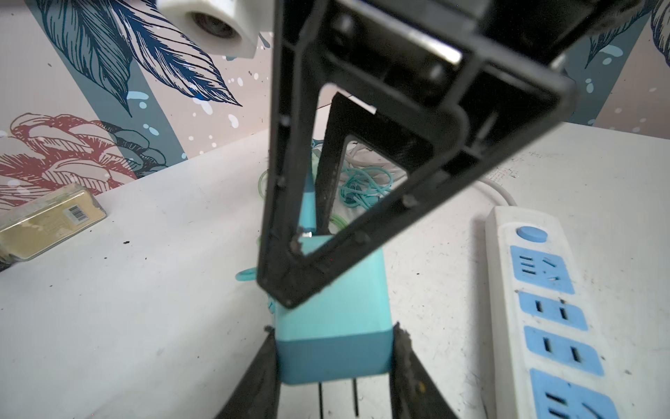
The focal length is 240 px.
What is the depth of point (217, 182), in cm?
36.0
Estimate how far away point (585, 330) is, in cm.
14.0
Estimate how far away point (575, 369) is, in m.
0.13
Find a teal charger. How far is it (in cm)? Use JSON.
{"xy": [333, 336], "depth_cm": 7.8}
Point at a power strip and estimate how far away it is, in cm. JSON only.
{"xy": [557, 376], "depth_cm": 12.4}
